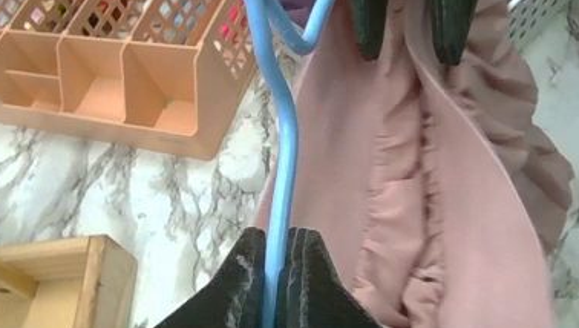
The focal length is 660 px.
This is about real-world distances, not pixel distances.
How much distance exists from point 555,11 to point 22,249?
0.510m

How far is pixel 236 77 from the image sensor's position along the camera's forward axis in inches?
25.31

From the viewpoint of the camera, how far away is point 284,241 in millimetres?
132

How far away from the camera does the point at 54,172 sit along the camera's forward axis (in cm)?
68.5

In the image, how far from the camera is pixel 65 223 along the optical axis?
2.110 feet

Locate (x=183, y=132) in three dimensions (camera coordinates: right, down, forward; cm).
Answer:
(-9.5, -2.8, 60.1)

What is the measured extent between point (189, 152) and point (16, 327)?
21.5cm

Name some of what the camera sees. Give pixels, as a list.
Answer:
- skirt [458, 216]

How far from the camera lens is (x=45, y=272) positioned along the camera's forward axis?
0.585 m

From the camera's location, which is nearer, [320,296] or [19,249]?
[320,296]

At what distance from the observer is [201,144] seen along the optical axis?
609 mm

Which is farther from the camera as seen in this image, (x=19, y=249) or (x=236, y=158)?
(x=236, y=158)

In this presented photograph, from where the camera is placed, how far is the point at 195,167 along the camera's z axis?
24.82 inches

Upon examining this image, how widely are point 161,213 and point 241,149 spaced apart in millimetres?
94

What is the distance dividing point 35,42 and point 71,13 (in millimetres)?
99

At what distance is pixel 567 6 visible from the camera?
1.958 feet

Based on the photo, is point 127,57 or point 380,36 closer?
point 380,36

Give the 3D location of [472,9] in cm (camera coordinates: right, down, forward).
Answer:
(5.9, -5.0, 21.2)
